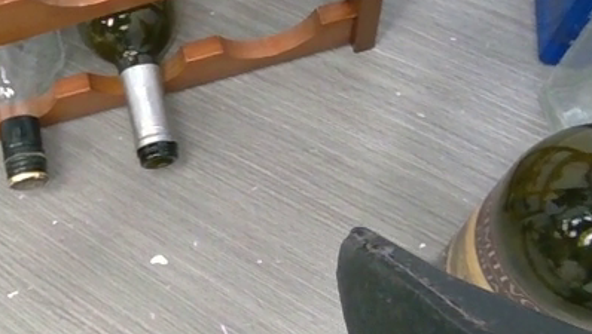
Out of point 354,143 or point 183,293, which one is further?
point 354,143

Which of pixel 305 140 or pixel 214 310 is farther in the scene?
pixel 305 140

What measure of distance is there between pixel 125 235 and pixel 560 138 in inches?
11.25

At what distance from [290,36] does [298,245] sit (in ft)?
0.480

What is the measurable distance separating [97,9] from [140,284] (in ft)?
0.603

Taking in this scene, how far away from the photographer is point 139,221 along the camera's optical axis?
440 millimetres

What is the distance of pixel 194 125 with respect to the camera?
18.29 inches

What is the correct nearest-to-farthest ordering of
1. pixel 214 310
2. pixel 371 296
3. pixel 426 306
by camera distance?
pixel 426 306, pixel 371 296, pixel 214 310

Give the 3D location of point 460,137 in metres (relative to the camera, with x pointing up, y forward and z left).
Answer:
(0.020, 0.458, -0.106)

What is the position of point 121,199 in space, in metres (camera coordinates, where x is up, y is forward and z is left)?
(-0.023, 0.446, 0.125)

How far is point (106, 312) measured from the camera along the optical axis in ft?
1.369

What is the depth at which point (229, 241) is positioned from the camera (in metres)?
0.435

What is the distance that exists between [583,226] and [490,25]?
29.0 centimetres

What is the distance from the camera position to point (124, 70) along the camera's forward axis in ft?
1.418

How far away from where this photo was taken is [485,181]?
44.8 cm

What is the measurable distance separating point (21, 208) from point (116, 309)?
106 millimetres

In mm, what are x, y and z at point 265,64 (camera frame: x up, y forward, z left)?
(75, 473, 24)

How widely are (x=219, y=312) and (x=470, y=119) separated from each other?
212 millimetres

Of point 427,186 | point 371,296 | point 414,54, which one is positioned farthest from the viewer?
point 414,54

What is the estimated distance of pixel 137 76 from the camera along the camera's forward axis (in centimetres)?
42.9

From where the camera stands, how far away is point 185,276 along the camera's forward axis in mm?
426

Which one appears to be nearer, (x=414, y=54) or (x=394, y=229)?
(x=394, y=229)

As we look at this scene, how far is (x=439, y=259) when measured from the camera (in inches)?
16.92
